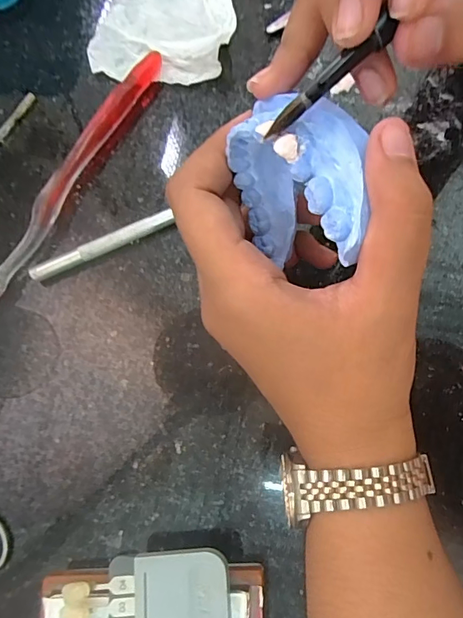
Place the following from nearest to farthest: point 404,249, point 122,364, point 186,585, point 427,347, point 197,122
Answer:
point 404,249, point 186,585, point 427,347, point 122,364, point 197,122

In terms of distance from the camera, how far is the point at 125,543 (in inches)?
8.05

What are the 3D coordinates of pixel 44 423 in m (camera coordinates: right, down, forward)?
(-0.092, 0.060, 0.229)

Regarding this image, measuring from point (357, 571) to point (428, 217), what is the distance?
116 mm

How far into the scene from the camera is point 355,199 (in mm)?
134

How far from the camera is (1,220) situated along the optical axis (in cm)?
26.9

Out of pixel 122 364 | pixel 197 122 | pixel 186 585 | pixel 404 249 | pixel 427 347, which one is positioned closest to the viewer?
pixel 404 249

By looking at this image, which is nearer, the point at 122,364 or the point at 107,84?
the point at 122,364

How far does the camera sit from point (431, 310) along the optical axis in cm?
21.5

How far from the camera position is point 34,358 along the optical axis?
241mm

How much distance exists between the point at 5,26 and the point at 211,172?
0.754 ft

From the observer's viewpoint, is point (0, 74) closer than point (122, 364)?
No

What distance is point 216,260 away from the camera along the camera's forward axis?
0.147 meters

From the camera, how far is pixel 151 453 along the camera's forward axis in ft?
0.710

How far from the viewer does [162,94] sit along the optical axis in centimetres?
27.7

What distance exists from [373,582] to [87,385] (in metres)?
0.165

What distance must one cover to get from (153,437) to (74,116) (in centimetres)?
19.0

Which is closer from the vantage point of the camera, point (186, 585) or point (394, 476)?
point (394, 476)

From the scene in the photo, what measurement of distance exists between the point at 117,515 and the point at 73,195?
0.571 feet

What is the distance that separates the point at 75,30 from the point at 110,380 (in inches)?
8.52

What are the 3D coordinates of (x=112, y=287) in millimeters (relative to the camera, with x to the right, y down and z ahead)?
(-61, -9, 247)

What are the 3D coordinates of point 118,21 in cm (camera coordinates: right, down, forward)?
(-6.4, -17.0, 29.7)

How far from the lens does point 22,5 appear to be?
0.309m
